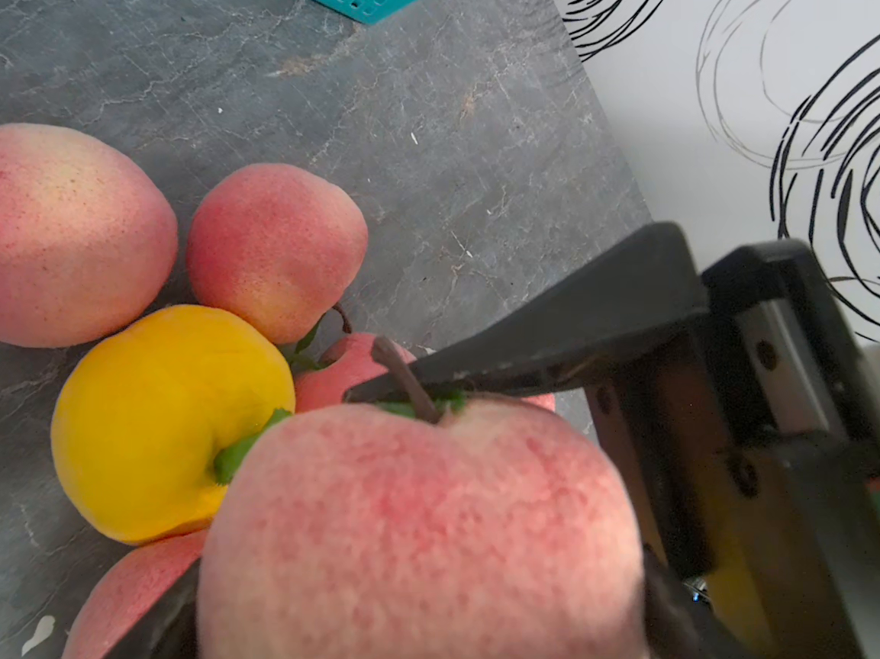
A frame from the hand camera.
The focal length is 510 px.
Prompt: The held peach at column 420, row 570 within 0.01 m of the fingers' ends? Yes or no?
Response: No

